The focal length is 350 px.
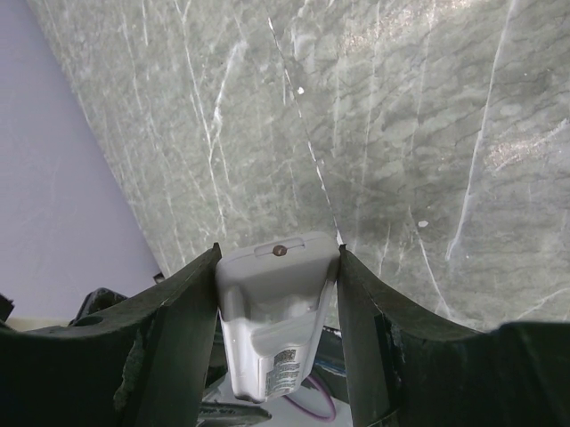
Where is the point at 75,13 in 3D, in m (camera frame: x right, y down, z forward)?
(-0.302, -0.277, 0.483)

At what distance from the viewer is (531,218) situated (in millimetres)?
211

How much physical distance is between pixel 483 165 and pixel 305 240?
0.146 metres

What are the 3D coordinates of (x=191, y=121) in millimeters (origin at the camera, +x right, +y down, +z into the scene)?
(-118, -106, 409)

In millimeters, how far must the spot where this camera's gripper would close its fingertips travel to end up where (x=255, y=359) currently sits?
49

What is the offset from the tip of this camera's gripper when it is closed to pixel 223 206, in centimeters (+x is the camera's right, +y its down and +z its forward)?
(-8.1, -2.5, 29.4)

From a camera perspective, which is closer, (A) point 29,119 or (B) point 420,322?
(B) point 420,322

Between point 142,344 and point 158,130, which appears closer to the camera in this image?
point 142,344

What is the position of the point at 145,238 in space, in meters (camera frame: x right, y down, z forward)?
(-0.290, 0.054, 0.694)

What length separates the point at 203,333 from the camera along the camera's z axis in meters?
0.107

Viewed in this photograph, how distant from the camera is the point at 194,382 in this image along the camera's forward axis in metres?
0.097

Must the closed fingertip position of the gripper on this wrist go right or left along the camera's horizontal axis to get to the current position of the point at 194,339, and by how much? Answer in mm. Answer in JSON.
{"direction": "left", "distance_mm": 22}

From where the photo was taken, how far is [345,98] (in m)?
0.260

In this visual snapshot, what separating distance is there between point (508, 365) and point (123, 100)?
56.5 cm

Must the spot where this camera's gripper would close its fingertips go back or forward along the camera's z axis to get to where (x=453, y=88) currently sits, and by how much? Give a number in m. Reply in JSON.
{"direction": "forward", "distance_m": 0.059}

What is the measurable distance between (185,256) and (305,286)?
19.85 inches

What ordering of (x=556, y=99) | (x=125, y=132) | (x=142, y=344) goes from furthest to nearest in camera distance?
1. (x=125, y=132)
2. (x=556, y=99)
3. (x=142, y=344)

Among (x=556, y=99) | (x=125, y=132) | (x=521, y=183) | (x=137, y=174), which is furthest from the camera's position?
(x=137, y=174)

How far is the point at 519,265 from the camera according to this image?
0.228m

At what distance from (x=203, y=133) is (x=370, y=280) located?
0.342 metres

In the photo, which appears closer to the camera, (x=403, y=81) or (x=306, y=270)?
(x=306, y=270)

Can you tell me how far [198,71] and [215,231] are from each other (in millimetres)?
215

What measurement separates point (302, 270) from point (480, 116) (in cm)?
15.4

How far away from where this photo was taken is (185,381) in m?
0.089

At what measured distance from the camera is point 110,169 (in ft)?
2.159

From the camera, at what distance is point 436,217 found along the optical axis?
25.2cm

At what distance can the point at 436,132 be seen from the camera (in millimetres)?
226
